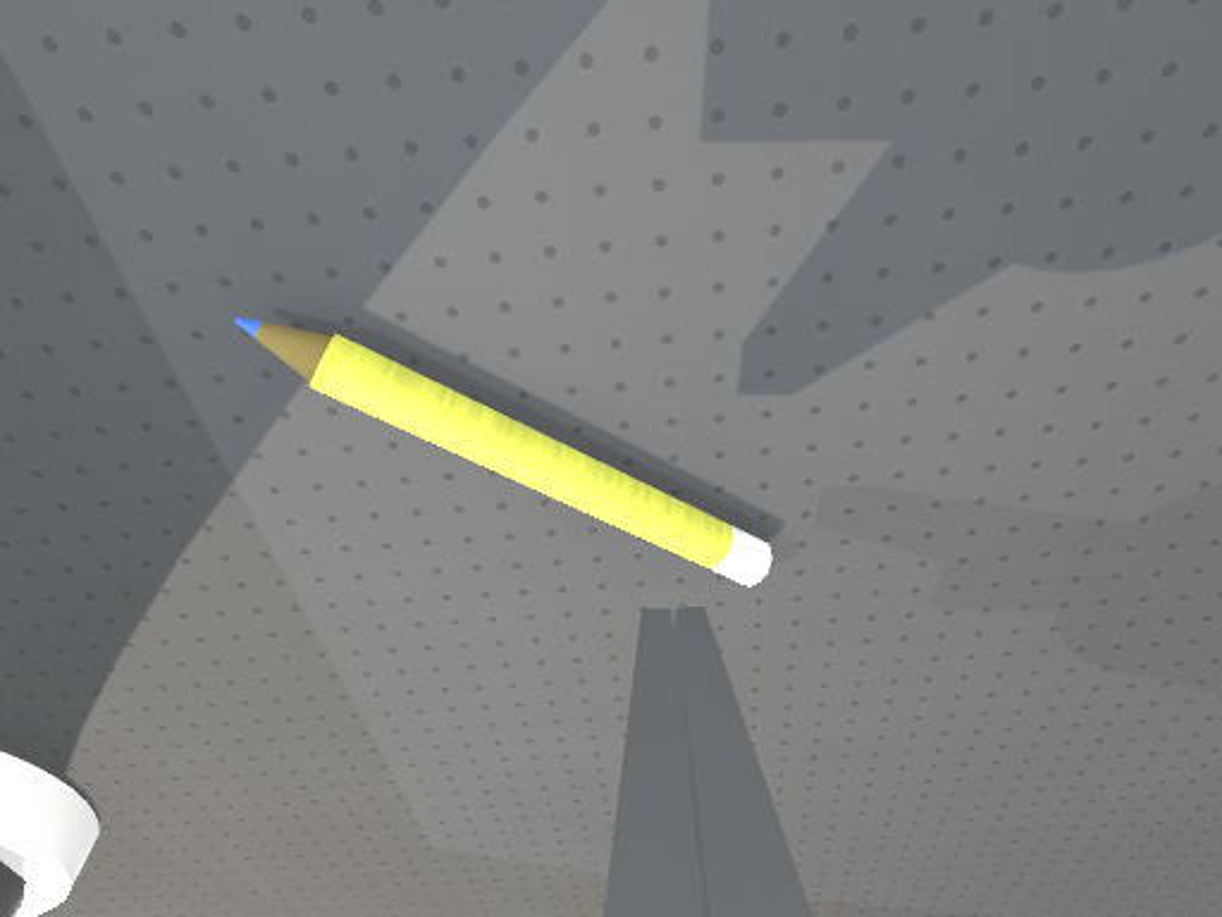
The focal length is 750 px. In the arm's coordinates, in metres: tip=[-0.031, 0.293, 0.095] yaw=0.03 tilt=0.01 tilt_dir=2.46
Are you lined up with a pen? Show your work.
Pen: pixel (511, 450)
Going straight down, the gripper lands at: (657, 467)
Error right in the image ≈ -0.027 m
Error up in the image ≈ 0.013 m
Image right, in the arm's axes = (cos(yaw), sin(yaw)) = (cos(0.03), sin(0.03)) = (1.000, 0.030)
Image up, in the arm's axes = (-sin(yaw), cos(yaw)) = (-0.030, 1.000)
Move = error right × image right + error up × image up = -0.027 × (1.000, 0.030) + 0.013 × (-0.030, 1.000) = (-0.027, 0.012) m
Target = tip + move = (-0.031, 0.293) + (-0.027, 0.012) = (-0.058, 0.305) m
Distance to move = √((-0.027)² + 0.012²) = 0.030 m
Lined up (within 0.02 m)? 0.030 ≥ 0.02, so no
